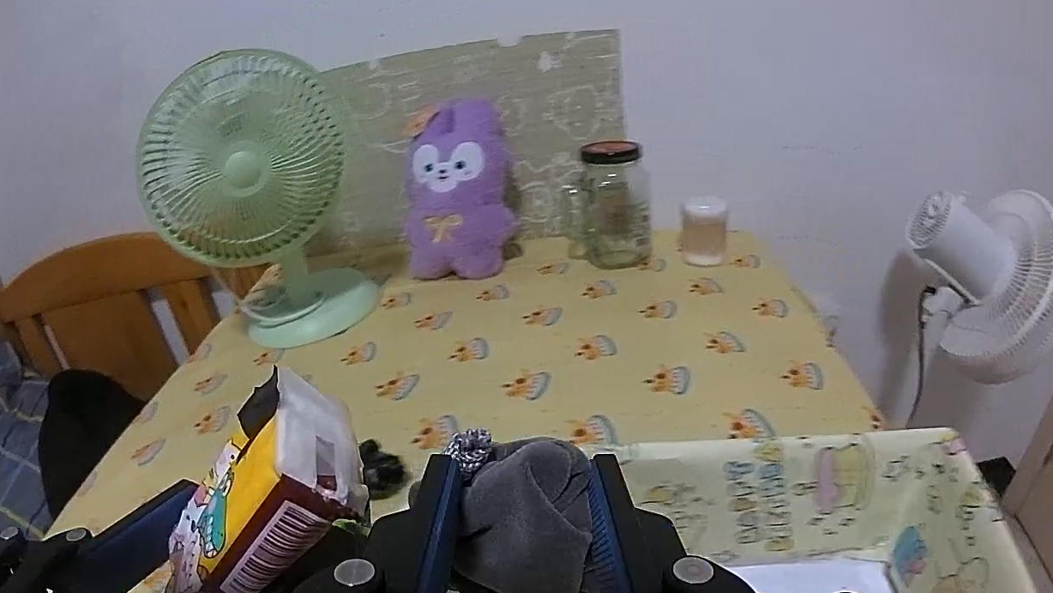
If the green desk fan rolls and bumps the purple plush, does the purple plush get pushed left or right as the camera sees it?
right
Which side of the purple plush, right or left in the image, would need padding to protect it from a sideways knock against the green desk fan?
left
